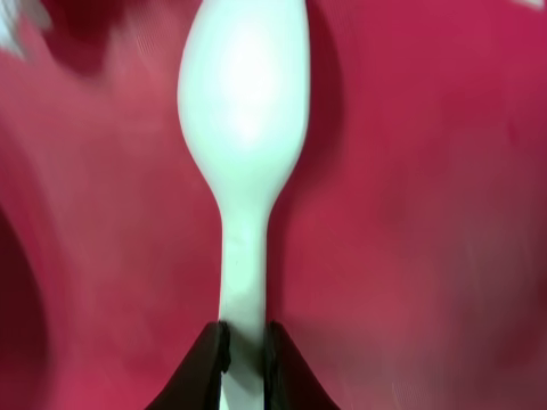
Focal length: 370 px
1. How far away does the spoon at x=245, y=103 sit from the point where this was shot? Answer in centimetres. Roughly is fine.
8 centimetres
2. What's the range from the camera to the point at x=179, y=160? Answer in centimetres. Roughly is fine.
9 centimetres
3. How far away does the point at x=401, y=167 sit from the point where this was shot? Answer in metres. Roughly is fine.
0.09 metres
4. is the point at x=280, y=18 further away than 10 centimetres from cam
no
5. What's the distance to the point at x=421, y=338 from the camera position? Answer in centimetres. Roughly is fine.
10 centimetres
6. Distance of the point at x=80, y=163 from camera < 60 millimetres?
no
